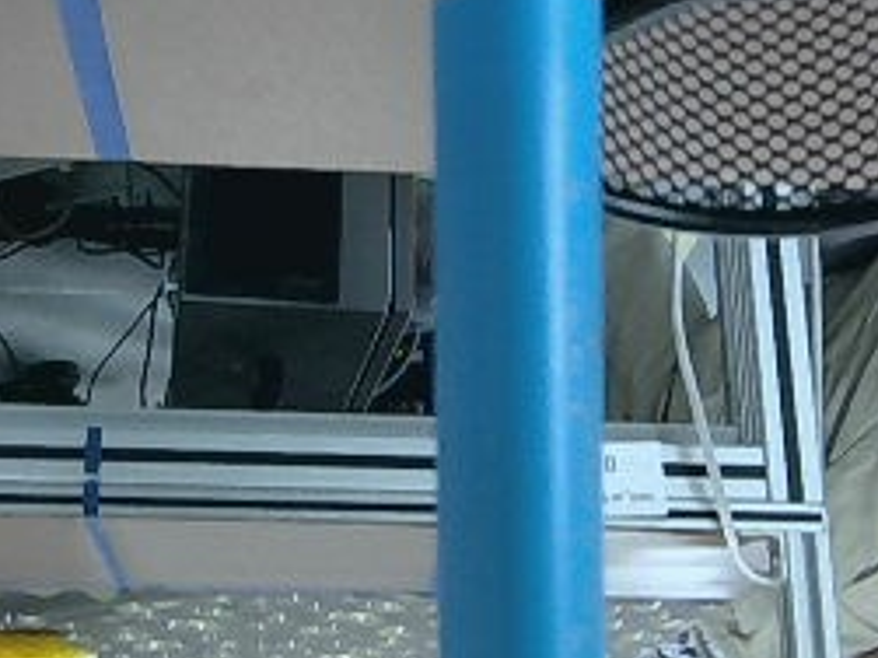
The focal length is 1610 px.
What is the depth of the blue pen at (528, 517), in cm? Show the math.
True size ≈ 1.4 cm
Endpoints: (438, 519), (602, 517)
Size in pixels = sqrt((602 - 438)^2 + (519 - 517)^2) = 164 px
Depth = focal length * true size / size in pixels = 1610 * 1.4 / 164 = 13.7 cm
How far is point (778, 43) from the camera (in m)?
0.266
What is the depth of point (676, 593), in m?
1.299
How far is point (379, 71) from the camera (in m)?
0.434
